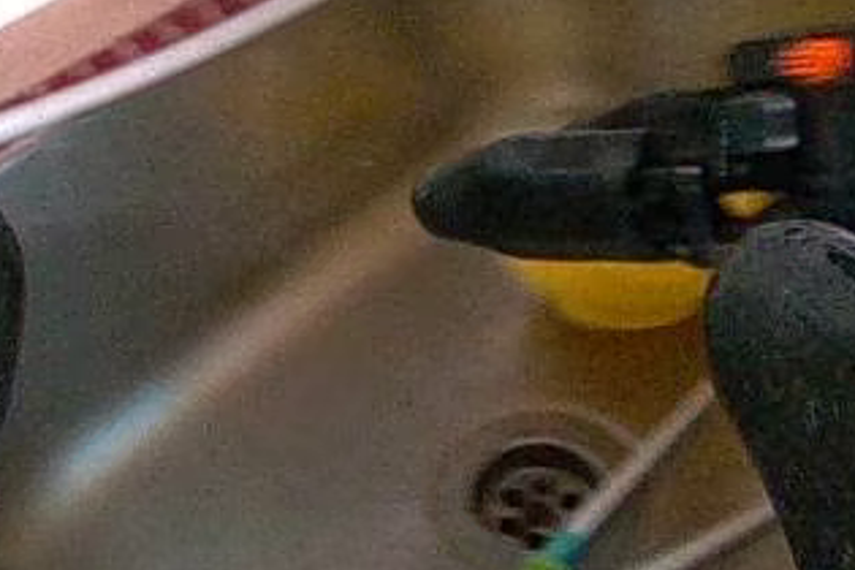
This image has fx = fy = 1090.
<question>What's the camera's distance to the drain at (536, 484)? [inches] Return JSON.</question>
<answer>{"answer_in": 16.2}</answer>
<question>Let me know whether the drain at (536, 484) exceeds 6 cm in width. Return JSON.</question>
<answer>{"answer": false}</answer>
